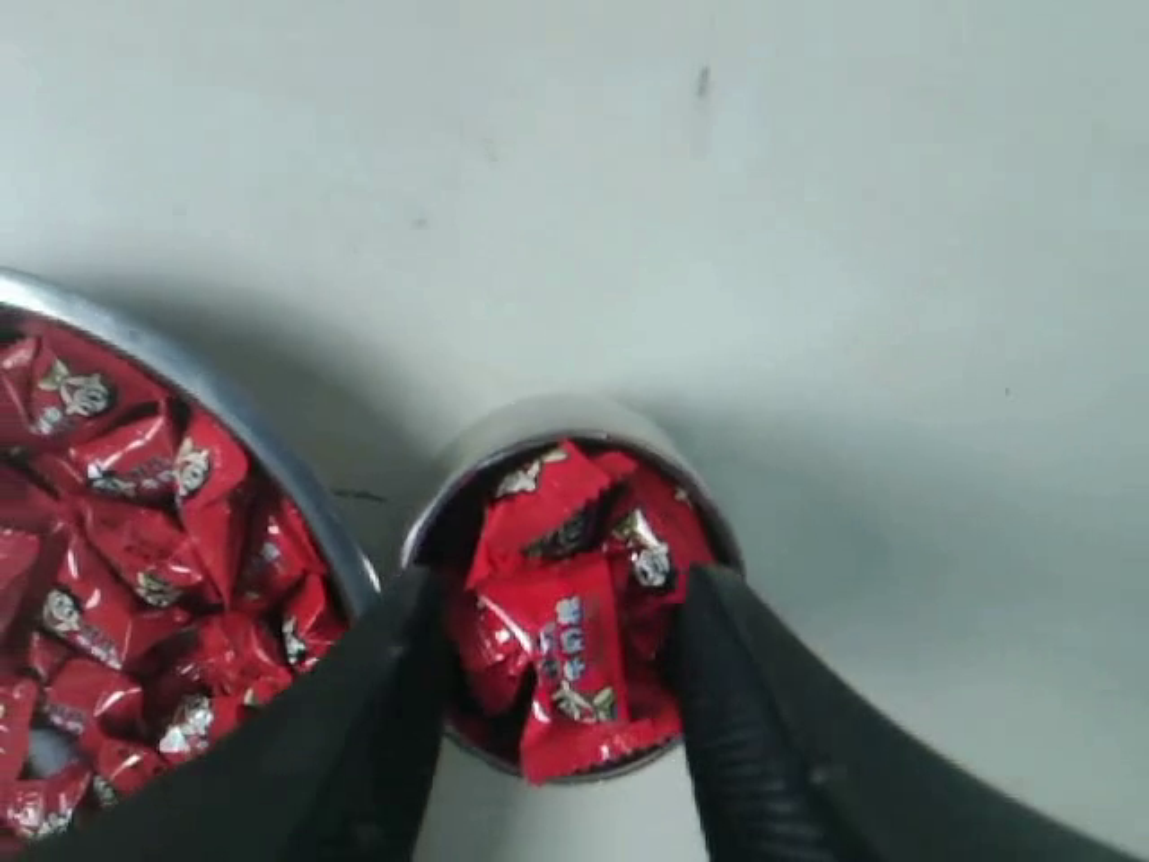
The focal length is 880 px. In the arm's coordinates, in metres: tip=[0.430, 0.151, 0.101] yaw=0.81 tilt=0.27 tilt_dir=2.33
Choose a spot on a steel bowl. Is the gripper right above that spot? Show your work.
Steel bowl: pixel (456, 494)
Where the gripper would land: (561, 546)
Error right in the image ≈ -0.020 m
Error up in the image ≈ 0.007 m
Image right, in the arm's axes = (cos(yaw), sin(yaw)) = (cos(0.81), sin(0.81)) = (0.689, 0.724)
Image up, in the arm's axes = (-sin(yaw), cos(yaw)) = (-0.724, 0.689)
Move = error right * image right + error up * image up = -0.020 * (0.689, 0.724) + 0.007 * (-0.724, 0.689) = (-0.019, -0.010) m
Goal = tip + move = (0.430, 0.151) + (-0.019, -0.010) = (0.411, 0.141) m
Length of the move = sqrt((-0.019)^2 + (-0.010)^2) = 0.021 m
Lined up (within 0.02 m)? 0.021 >= 0.02, so no
